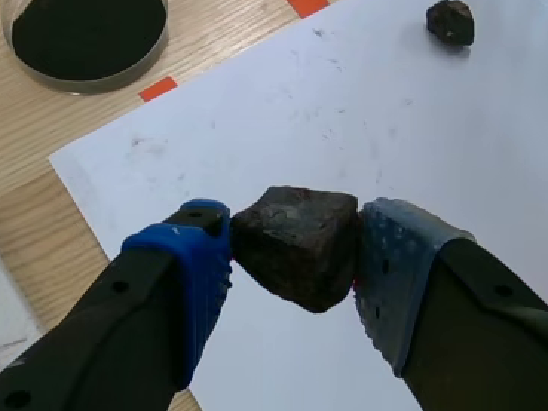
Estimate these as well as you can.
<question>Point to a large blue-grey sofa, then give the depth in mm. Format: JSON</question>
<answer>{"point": null, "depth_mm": null}</answer>
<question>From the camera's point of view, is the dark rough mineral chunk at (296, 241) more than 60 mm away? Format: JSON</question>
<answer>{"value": true}</answer>
